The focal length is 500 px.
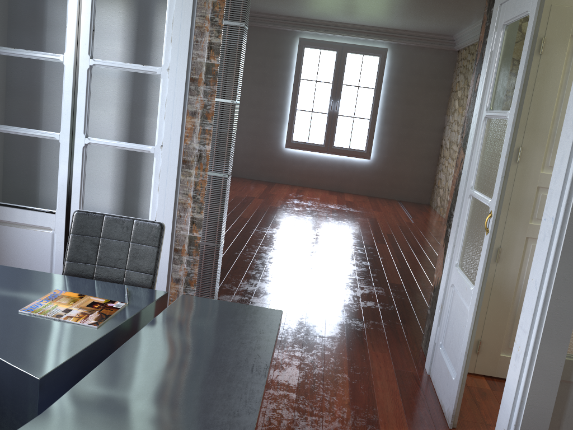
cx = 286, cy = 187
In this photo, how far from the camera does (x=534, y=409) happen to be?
70.6 inches

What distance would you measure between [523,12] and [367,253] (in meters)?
3.51

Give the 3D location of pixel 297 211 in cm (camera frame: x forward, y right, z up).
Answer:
(711, 16, -35)

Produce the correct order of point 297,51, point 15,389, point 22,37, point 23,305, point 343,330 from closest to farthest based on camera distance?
point 15,389 → point 23,305 → point 22,37 → point 343,330 → point 297,51

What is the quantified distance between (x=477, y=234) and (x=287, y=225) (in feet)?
12.5

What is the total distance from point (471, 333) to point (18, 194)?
2.87 m

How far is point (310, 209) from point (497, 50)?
492 cm

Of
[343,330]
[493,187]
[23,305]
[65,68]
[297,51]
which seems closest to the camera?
[23,305]

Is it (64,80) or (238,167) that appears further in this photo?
(238,167)

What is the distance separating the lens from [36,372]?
1.44m

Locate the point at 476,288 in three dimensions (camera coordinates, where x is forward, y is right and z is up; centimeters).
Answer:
(242, 93, -49)

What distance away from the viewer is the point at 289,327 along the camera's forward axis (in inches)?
135

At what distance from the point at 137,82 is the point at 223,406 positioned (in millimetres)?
2212

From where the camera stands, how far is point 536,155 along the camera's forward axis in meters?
2.86

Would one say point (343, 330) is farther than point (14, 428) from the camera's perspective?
Yes

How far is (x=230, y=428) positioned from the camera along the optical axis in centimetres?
131

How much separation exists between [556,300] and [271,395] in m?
1.53

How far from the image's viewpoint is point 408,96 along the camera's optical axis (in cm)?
892

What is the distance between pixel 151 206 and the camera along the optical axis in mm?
2806

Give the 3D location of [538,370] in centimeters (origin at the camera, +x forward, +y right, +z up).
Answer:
(177, 90, -65)

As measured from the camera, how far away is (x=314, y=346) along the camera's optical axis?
10.5 ft

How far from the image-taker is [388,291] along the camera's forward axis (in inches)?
172

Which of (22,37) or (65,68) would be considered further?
(22,37)
